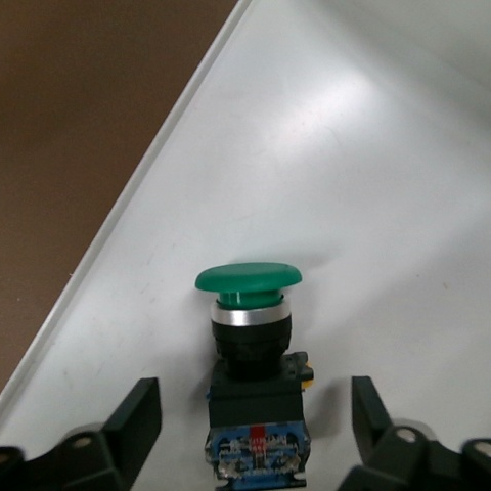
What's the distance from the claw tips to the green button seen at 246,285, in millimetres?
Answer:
57 millimetres
